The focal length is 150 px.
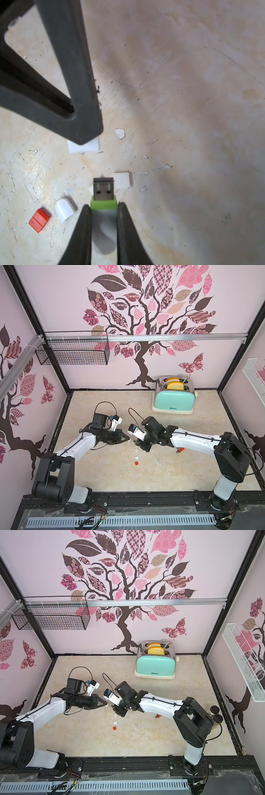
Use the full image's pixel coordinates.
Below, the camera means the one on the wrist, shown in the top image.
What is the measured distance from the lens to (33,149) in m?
0.166

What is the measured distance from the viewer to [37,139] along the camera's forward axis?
6.63 inches

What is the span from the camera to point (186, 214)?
18.1cm

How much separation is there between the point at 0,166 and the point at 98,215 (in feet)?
0.525

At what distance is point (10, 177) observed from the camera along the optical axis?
15.7 cm

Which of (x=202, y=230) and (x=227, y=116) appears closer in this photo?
(x=202, y=230)

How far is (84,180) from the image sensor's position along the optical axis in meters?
0.170

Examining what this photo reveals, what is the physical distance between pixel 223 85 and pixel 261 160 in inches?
3.57

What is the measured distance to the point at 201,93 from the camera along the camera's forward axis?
209mm

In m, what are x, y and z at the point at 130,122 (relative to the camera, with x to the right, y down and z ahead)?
(-0.005, -0.012, 0.189)

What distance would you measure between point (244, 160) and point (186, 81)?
0.352 ft

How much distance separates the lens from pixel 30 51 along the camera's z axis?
18.5 centimetres

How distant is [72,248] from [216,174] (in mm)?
179

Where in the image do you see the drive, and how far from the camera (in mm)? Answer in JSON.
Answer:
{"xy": [104, 189], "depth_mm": 89}

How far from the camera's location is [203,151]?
0.644 feet

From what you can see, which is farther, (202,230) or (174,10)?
(174,10)

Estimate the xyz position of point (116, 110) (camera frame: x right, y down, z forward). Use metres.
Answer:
(-0.022, -0.027, 0.189)

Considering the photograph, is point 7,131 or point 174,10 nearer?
point 7,131
